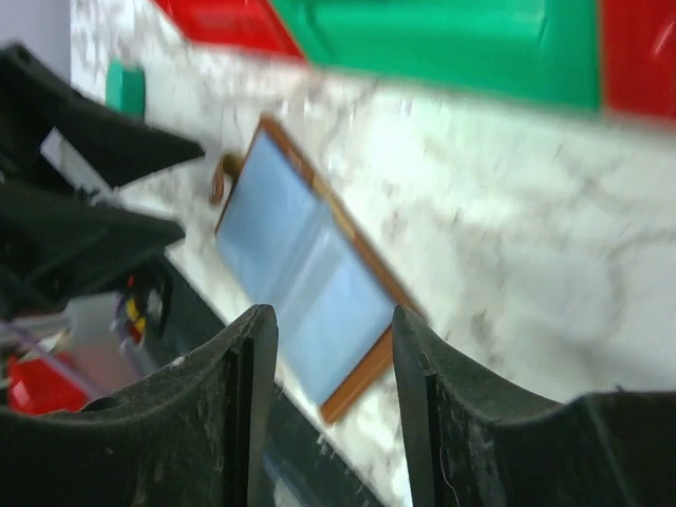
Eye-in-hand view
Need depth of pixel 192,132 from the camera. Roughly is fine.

~0.35 m

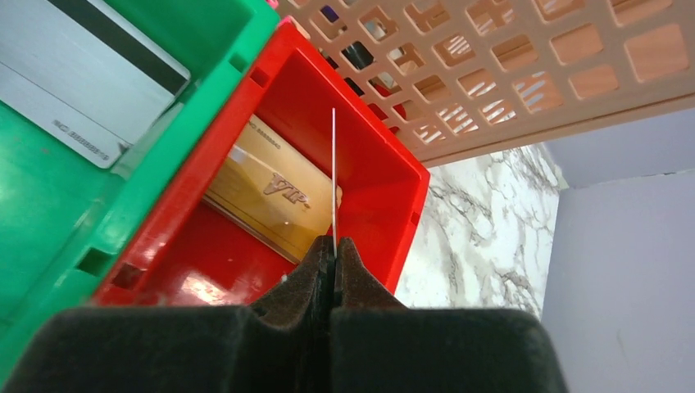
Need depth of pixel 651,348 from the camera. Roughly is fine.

~0.41 m

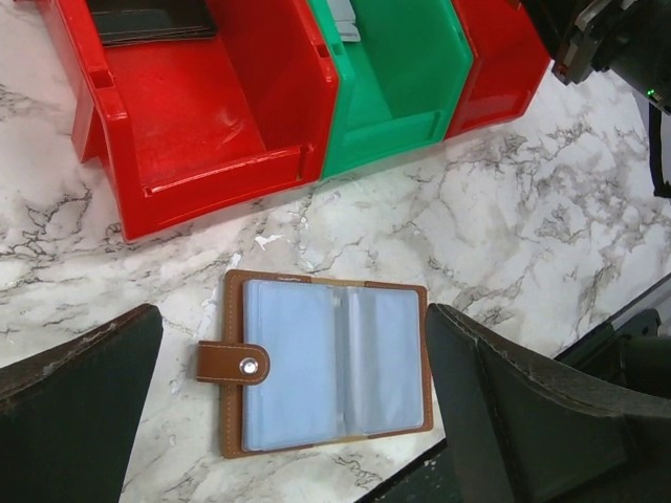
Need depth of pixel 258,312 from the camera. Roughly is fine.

~0.26 m

